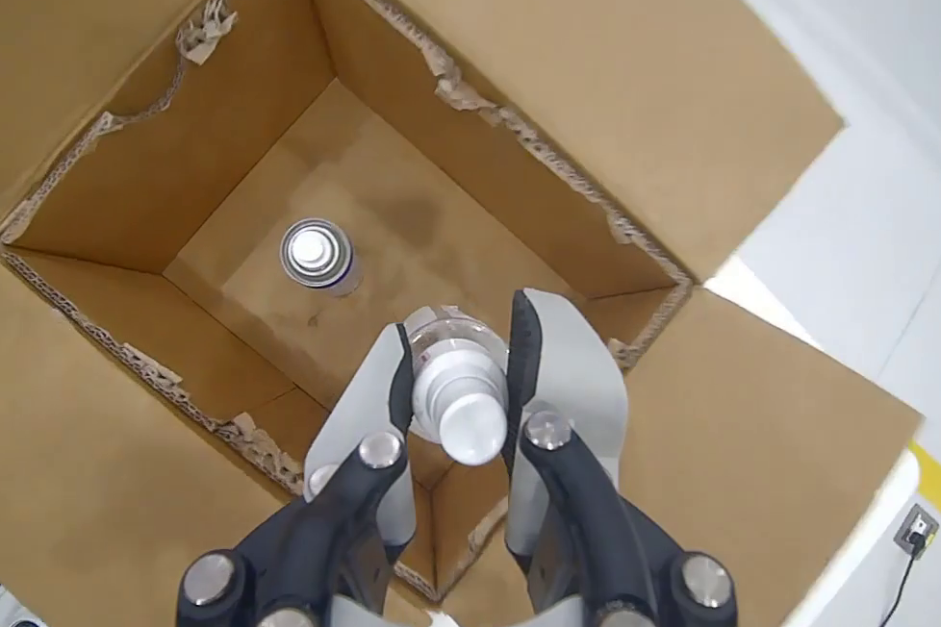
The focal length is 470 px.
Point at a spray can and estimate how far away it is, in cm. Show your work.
Location: (315, 252)
Endpoints: (312, 287), (332, 223)
Apparent size = √((332 − 312)² + (287 − 223)²) = 67 px
True size ≈ 4.3 cm
Depth = focal length × true size / apparent size = 470 × 4.3 / 67 = 30.2 cm
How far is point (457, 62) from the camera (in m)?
0.255
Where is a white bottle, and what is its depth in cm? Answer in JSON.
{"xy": [447, 400], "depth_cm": 9.3}
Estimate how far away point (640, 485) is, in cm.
25.4
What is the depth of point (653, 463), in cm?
25.5
